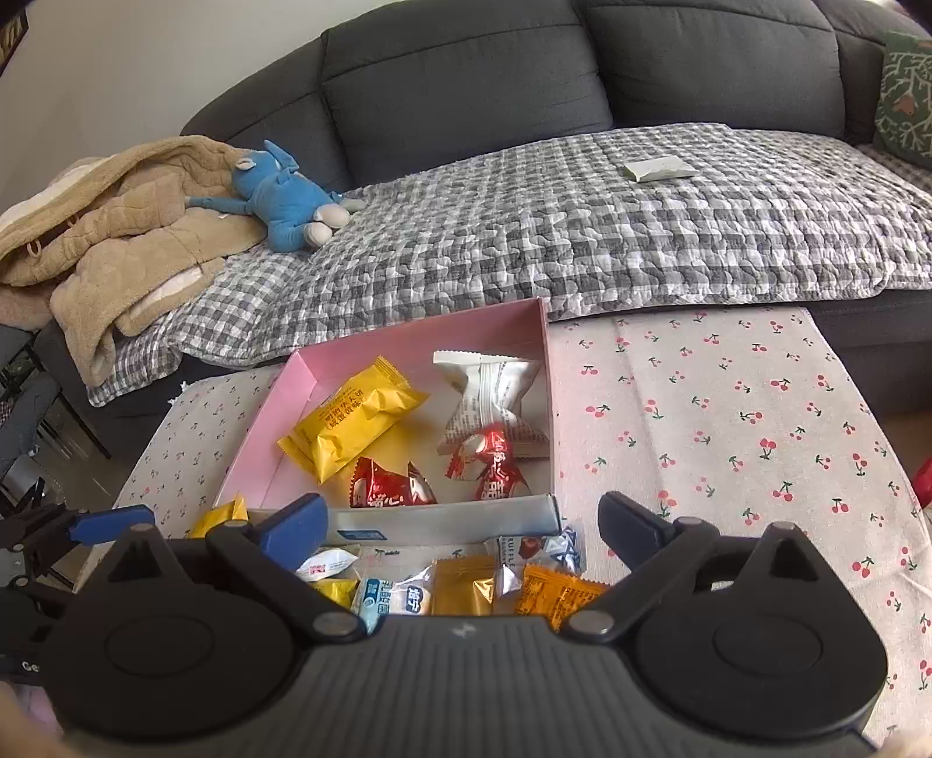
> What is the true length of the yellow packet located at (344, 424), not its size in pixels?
Roughly 11.2 centimetres.
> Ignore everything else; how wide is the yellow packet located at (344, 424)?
Roughly 4.8 centimetres.
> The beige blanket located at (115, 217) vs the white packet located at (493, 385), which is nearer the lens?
The white packet.
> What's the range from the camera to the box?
Roughly 34.6 centimetres.
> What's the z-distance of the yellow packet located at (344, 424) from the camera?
Roughly 31.5 centimetres.
